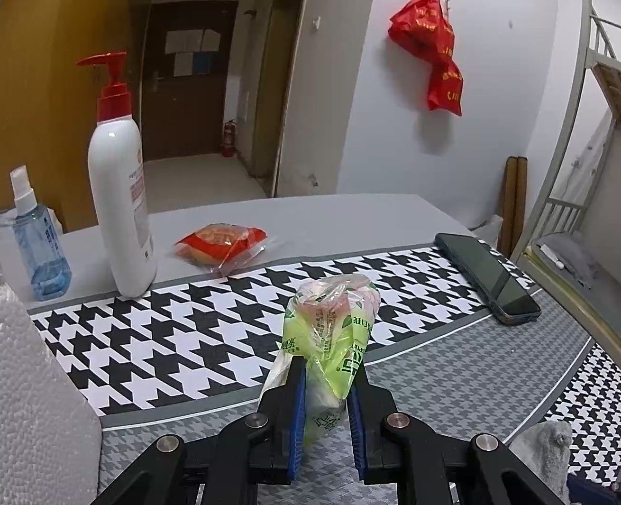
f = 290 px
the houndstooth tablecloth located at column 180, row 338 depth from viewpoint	19.2 cm
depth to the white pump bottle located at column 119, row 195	17.4 cm
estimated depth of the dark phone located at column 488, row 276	29.5 cm
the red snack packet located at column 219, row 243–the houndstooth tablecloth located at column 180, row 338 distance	9.9 cm
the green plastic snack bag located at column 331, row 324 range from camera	11.4 cm
